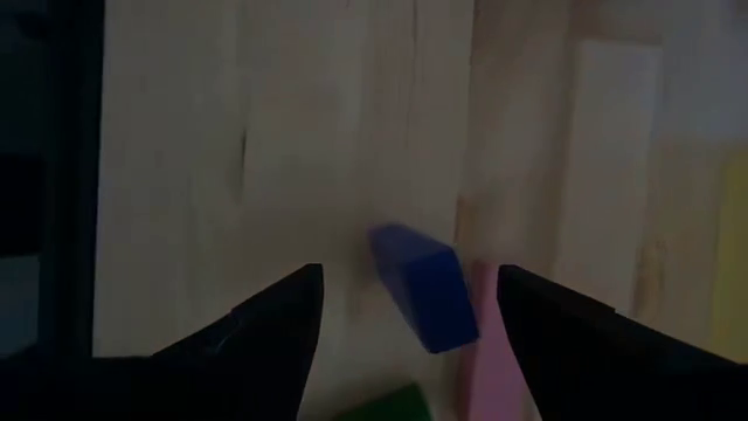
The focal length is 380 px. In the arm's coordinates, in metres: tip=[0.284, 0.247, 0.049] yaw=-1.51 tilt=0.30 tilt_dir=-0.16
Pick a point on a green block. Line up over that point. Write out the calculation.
Green block: pixel (401, 401)
Spot straight below the gripper: (413, 277)
Offset right in the image ≈ 0.004 m
Offset up in the image ≈ -0.069 m
Image right, in the arm's axes = (cos(yaw), sin(yaw)) = (cos(-1.51), sin(-1.51)) = (0.061, -0.998)
Image up, in the arm's axes = (-sin(yaw), cos(yaw)) = (0.998, 0.061)
Move = offset right × image right + offset up × image up = 0.004 × (0.061, -0.998) + (-0.069) × (0.998, 0.061) = (-0.069, -0.008) m
Target = tip + move = (0.284, 0.247) + (-0.069, -0.008) = (0.215, 0.239) m
Distance to move = √((-0.069)² + (-0.008)²) = 0.069 m
Lined up already (within 0.02 m)? 0.069 ≥ 0.02, so no
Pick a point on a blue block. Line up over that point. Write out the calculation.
Blue block: pixel (418, 268)
Spot straight below the gripper: (413, 277)
Offset right in the image ≈ 0.000 m
Offset up in the image ≈ 0.004 m
Image right, in the arm's axes = (cos(yaw), sin(yaw)) = (cos(-1.51), sin(-1.51)) = (0.061, -0.998)
Image up, in the arm's axes = (-sin(yaw), cos(yaw)) = (0.998, 0.061)
Move = offset right × image right + offset up × image up = 0.000 × (0.061, -0.998) + 0.004 × (0.998, 0.061) = (0.004, 0.000) m
Target = tip + move = (0.284, 0.247) + (0.004, 0.000) = (0.288, 0.247) m
Distance to move = √(0.004² + 0.000²) = 0.004 m
Lined up already (within 0.02 m)? 0.004 < 0.02, so yes
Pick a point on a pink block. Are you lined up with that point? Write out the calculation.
Pink block: pixel (492, 385)
Spot straight below the gripper: (413, 277)
Offset right in the image ≈ 0.048 m
Offset up in the image ≈ -0.067 m
Image right, in the arm's axes = (cos(yaw), sin(yaw)) = (cos(-1.51), sin(-1.51)) = (0.061, -0.998)
Image up, in the arm's axes = (-sin(yaw), cos(yaw)) = (0.998, 0.061)
Move = offset right × image right + offset up × image up = 0.048 × (0.061, -0.998) + (-0.067) × (0.998, 0.061) = (-0.064, -0.052) m
Target = tip + move = (0.284, 0.247) + (-0.064, -0.052) = (0.220, 0.195) m
Distance to move = √((-0.064)² + (-0.052)²) = 0.082 m
Lined up (within 0.02 m)? 0.082 ≥ 0.02, so no
